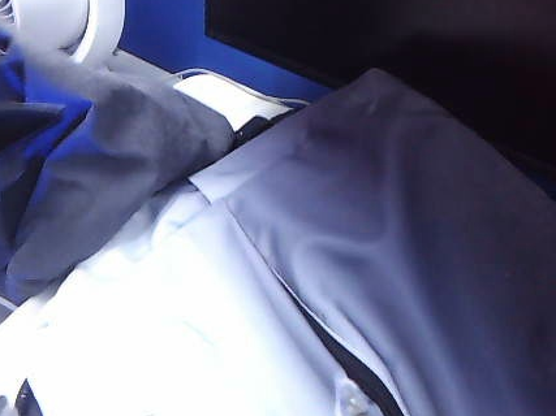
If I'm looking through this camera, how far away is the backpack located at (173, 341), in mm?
443 mm
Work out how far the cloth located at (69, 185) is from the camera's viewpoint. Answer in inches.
19.3 in
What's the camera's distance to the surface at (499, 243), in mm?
425 mm
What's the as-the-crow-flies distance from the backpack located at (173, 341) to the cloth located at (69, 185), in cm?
16.1 cm
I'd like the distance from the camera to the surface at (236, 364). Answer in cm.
43.4 cm
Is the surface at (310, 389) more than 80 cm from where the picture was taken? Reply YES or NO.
NO
